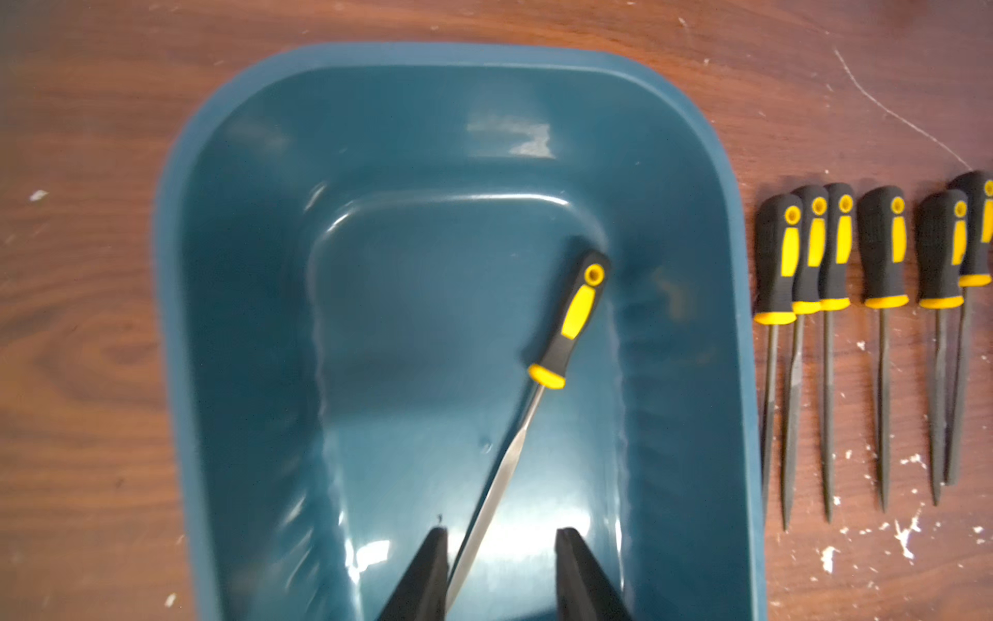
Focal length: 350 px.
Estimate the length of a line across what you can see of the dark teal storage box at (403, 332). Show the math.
Real size ≈ 16.5 cm
Opposite edges: (164, 332), (751, 332)
Size in pixels = 751 - 164 = 587 px
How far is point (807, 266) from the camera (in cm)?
18.5
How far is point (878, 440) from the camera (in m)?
0.208
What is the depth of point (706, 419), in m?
0.128
